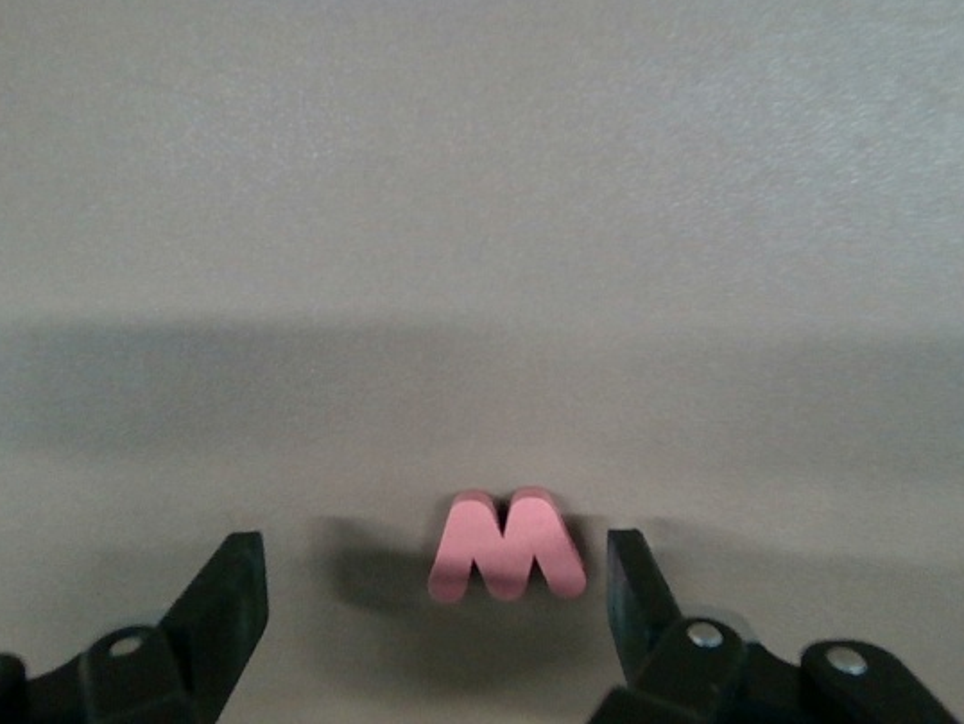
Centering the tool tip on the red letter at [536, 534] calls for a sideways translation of 2 centimetres to the right.
